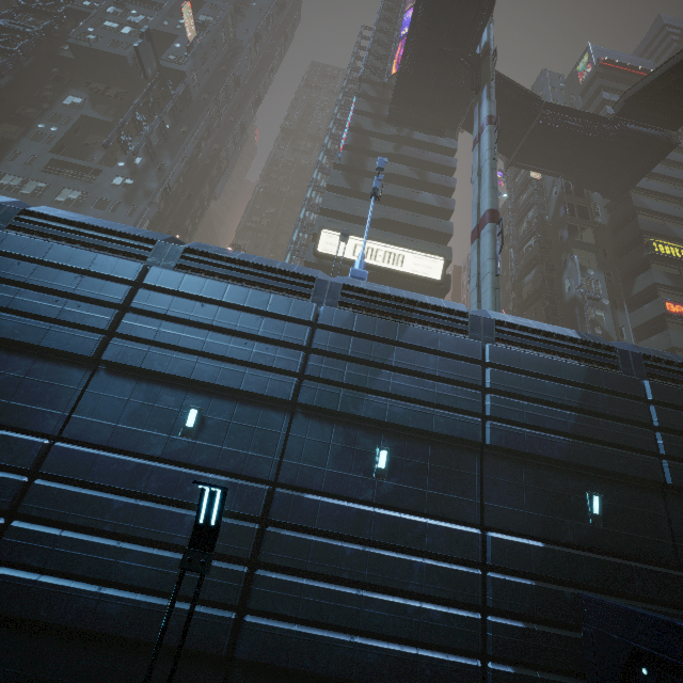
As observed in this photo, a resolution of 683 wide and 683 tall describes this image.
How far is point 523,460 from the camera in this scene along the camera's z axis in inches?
421

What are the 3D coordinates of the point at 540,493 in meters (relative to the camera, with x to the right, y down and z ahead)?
(6.02, 4.60, 10.34)

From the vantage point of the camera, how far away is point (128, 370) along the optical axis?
33.7ft

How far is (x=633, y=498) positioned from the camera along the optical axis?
1064 cm

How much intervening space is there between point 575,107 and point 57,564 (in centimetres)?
6292

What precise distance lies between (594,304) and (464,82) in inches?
899

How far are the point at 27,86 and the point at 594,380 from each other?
53560 mm

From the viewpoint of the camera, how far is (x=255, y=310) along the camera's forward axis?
11516 mm

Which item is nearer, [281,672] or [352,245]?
[281,672]

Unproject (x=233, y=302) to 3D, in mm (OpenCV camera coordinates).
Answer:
(-3640, -1309, 11477)

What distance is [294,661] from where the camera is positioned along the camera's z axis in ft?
25.6

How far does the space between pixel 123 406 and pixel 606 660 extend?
45.2 feet

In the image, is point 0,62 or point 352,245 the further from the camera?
point 0,62

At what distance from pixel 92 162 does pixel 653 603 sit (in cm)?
4815

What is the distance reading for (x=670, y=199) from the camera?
34.0 meters

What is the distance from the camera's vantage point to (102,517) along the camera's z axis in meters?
8.47

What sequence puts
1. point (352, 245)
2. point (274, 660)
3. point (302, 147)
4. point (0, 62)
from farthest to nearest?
point (302, 147), point (0, 62), point (352, 245), point (274, 660)

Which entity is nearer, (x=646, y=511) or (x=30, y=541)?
(x=30, y=541)

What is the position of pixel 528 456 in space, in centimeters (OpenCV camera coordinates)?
(585, 358, 1066)

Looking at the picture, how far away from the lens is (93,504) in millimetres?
8555

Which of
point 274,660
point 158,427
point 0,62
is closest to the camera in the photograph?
point 274,660

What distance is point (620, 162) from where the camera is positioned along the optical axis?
31.0 m

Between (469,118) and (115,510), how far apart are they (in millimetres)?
39677
